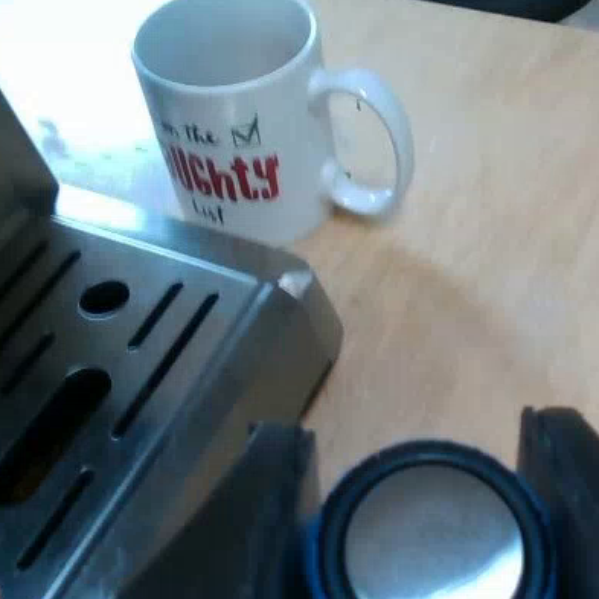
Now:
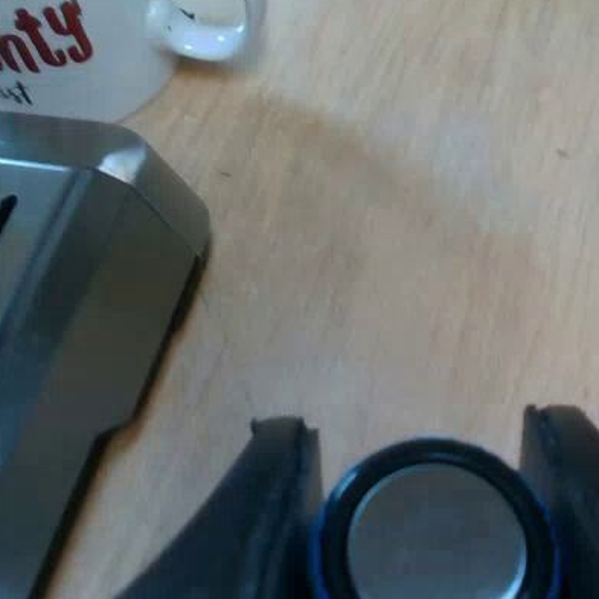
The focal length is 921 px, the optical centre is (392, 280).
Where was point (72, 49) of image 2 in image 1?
[264, 190]
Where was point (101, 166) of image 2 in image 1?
[279, 282]
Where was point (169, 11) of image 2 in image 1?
[336, 171]
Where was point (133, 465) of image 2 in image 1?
hidden
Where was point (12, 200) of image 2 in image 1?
[215, 296]
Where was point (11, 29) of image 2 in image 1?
[226, 169]
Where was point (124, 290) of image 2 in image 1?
[279, 375]
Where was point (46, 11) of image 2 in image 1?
[254, 161]
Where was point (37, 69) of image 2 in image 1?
[235, 199]
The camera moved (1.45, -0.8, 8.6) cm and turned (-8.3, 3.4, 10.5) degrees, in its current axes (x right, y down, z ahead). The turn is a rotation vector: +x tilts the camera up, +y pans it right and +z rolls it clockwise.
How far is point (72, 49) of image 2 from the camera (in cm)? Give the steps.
In image 1: (264, 190)
Lens distortion: small
Without the rotation = (264, 190) rotated by (8.3, -3.4, -10.5) degrees = (177, 83)
Shift in x = 177 - 72 = 105 px
Pixels from centre = 177 - 392 = -215 px
Depth = (focal length * move right - pixels from centre * move ahead) / shift = (921 * 1.45 - (-215) * 8.6) / 105 = (1335.45 - (-1849)) / 105 = 3184.45 / 105 = 30.3 cm
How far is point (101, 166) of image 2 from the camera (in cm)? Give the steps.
In image 1: (279, 282)
Lens distortion: small
Without the rotation = (279, 282) rotated by (8.3, -3.4, -10.5) degrees = (212, 174)
Shift in x = 212 - 101 = 111 px
Pixels from centre = 212 - 392 = -180 px
Depth = (focal length * move right - pixels from centre * move ahead) / shift = (921 * 1.45 - (-180) * 8.6) / 111 = (1335.45 - (-1548)) / 111 = 2883.45 / 111 = 26.0 cm
